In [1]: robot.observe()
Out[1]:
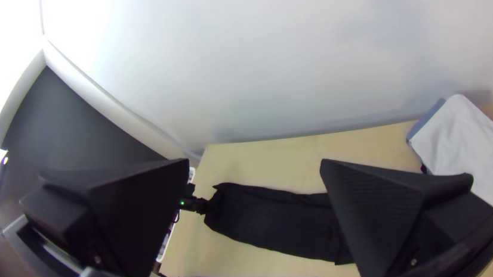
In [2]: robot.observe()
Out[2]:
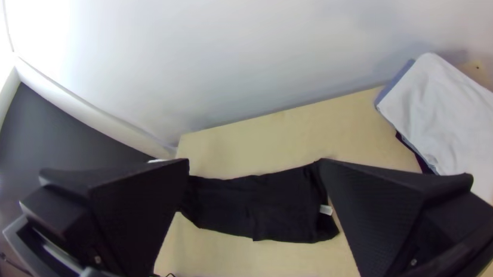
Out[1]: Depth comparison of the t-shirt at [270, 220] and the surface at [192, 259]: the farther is the surface at [192, 259].
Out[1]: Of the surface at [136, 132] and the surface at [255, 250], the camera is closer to the surface at [255, 250].
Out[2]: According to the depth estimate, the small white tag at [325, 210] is 410 millimeters from the camera.
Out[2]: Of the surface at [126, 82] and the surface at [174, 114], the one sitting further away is the surface at [174, 114].
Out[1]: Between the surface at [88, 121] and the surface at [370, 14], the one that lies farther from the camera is the surface at [88, 121].
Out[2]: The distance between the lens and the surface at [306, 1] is 337 millimeters.
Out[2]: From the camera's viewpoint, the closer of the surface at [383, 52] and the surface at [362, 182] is the surface at [362, 182].
